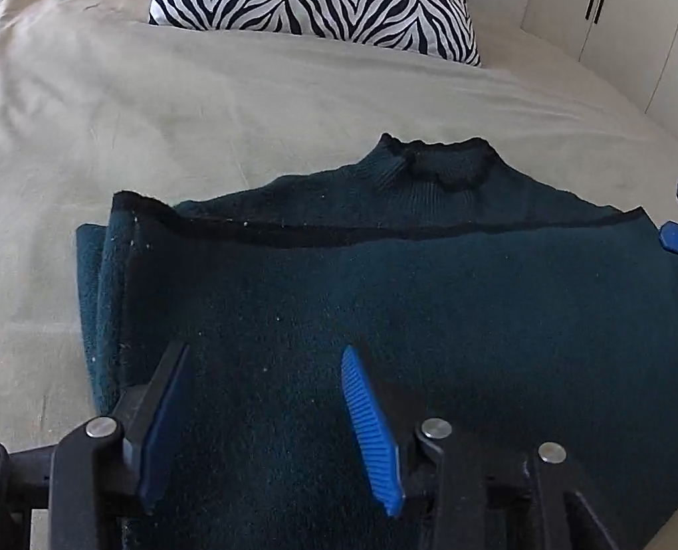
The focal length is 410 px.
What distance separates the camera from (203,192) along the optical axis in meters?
0.237

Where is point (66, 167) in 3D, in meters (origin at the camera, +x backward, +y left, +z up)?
(-0.221, 0.180, 0.071)

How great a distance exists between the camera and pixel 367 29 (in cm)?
57.3

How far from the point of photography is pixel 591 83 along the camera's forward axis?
84.4 cm

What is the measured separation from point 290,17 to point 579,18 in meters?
1.902

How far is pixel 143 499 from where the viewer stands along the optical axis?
6.1 centimetres

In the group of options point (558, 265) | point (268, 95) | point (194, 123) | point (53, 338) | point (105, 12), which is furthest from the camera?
point (105, 12)

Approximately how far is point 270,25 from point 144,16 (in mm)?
221

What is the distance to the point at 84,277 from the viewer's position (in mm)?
157

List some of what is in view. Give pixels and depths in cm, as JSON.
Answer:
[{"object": "beige bed", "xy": [0, 196], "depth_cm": 18.6}, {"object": "dark teal knitted sweater", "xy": [432, 315], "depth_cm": 19.0}]

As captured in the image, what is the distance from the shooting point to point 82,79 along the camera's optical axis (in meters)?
0.310

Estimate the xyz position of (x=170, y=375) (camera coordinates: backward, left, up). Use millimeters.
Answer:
(-94, 42, -26)

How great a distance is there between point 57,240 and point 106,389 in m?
0.103

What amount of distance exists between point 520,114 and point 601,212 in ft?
0.701

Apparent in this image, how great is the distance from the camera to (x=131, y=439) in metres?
0.069

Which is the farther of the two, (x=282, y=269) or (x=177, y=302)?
(x=282, y=269)

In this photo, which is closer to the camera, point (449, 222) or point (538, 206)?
point (449, 222)

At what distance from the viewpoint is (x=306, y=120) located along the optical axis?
32.7 centimetres
